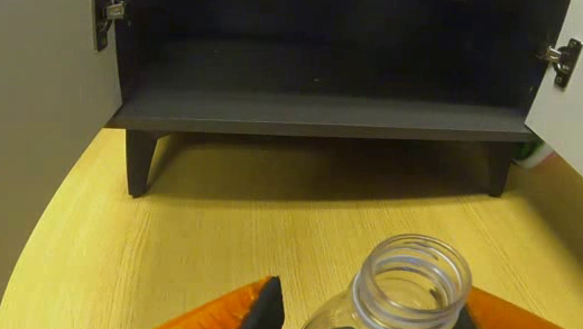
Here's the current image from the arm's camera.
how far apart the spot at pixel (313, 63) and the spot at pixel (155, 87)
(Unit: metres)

~0.19 m

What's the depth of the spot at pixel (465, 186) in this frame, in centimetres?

~43 cm

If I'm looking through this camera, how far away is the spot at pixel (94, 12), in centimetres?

~22 cm

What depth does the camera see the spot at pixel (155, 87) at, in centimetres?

~35 cm

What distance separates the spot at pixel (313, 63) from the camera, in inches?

~17 in

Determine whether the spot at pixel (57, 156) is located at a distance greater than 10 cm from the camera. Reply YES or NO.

YES

